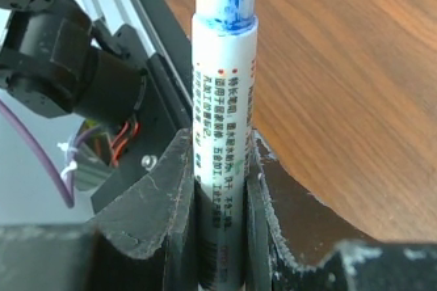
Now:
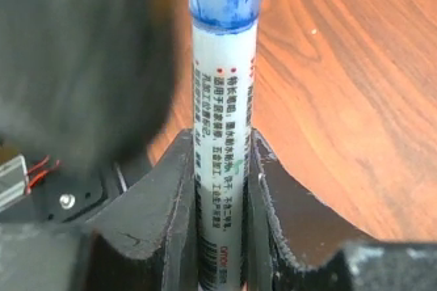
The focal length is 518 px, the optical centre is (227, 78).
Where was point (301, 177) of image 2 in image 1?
[394, 63]
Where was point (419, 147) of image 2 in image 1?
out of view
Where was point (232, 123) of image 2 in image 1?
moved
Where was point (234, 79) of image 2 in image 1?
moved
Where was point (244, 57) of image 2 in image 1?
moved
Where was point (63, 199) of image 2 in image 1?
[145, 161]
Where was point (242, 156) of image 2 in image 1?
moved
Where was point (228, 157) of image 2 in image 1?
moved
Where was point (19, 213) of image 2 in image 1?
[112, 188]
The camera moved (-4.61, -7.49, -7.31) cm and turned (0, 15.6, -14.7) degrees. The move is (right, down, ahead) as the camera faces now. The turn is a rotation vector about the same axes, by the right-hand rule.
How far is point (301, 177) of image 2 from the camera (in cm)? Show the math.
Same point in image 1: (394, 63)
Lens distortion: small
Without the rotation = (394, 63) rotated by (0, -15.6, 14.7) degrees = (247, 87)
Shift in y = 87 - 177 = -90 px
Pixels from centre = 87 - 78 = 9 px
Depth = (focal length × move down - pixels from centre × move ahead) / shift = (518 × (-7.49) - 9 × (-7.31)) / (-90) = (-3879.82 - (-65.79)) / (-90) = -3814.03 / (-90) = 42.4 cm
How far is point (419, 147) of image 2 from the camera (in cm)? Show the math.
Same point in image 1: out of view, so can't triangulate
Depth ≈ 40.0 cm
